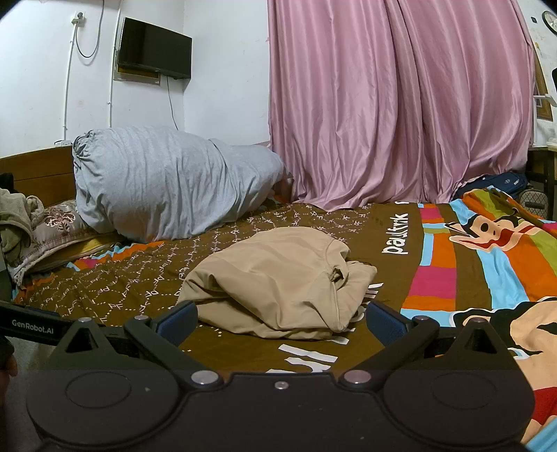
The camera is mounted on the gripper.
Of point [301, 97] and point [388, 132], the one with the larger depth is point [301, 97].
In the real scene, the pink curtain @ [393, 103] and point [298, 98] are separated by 53.1 cm, point to point.
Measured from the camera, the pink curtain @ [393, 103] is 111.1 cm away.
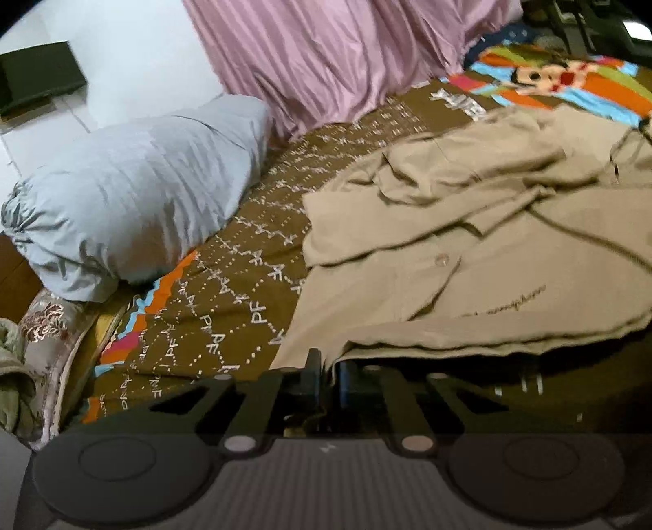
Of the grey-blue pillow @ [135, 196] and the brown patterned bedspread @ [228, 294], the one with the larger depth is the grey-blue pillow.
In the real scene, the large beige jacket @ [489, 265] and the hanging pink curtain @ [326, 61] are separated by 112.0 cm, point to point.
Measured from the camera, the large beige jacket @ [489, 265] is 23.3 cm away.
